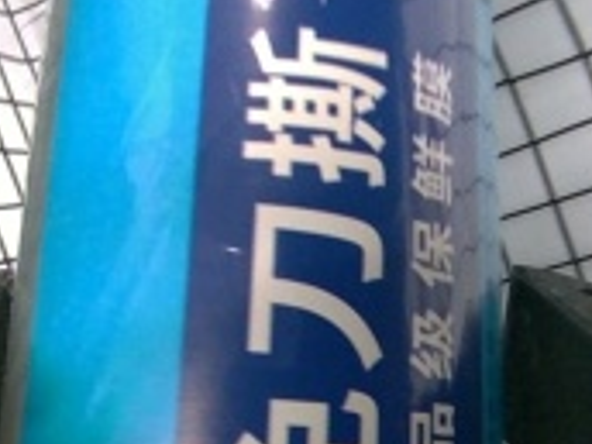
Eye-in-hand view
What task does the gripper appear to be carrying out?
The gripper appears to be grasping or holding a packaged item over a surface marked with a grid.
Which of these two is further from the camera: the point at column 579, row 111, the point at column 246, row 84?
the point at column 579, row 111
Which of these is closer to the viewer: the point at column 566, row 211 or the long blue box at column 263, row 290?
the long blue box at column 263, row 290
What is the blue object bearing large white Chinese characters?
A package of cling film
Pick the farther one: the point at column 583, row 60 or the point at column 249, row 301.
the point at column 583, row 60
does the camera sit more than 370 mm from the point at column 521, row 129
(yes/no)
no
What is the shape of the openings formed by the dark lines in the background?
The openings formed by the dark lines are roughly four-sided, like those of a grid.
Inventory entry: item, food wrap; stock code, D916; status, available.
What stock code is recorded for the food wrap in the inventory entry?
D916
